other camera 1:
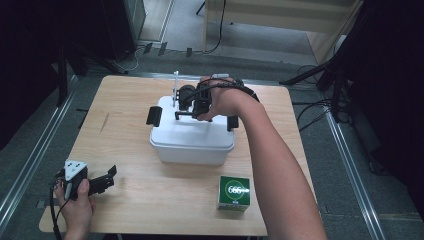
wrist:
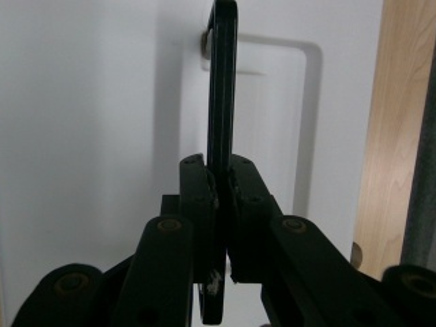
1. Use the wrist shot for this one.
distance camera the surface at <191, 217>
7.7 centimeters
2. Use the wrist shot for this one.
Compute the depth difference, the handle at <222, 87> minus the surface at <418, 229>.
-120.6 centimeters
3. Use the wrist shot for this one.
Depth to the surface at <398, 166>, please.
36.9 centimeters
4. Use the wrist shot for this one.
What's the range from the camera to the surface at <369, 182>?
35.9 centimeters
